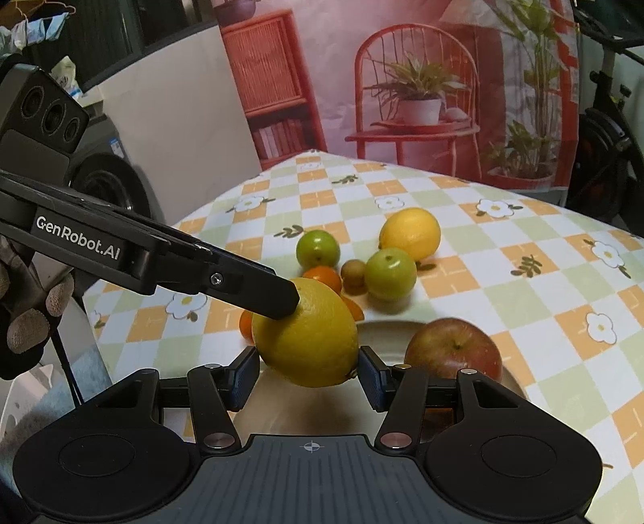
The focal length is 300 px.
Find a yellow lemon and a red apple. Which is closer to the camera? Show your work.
Yellow lemon: at (308, 339), depth: about 12.9 cm
Red apple: at (455, 349), depth: about 14.9 cm
Comparison: 12.9 < 14.9
Answer: yellow lemon
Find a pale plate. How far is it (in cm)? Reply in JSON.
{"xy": [387, 329], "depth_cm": 21.6}
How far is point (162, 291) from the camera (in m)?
0.359
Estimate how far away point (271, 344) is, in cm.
13.3
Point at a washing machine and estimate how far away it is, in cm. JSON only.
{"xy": [109, 181], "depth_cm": 98.4}
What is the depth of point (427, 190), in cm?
42.0
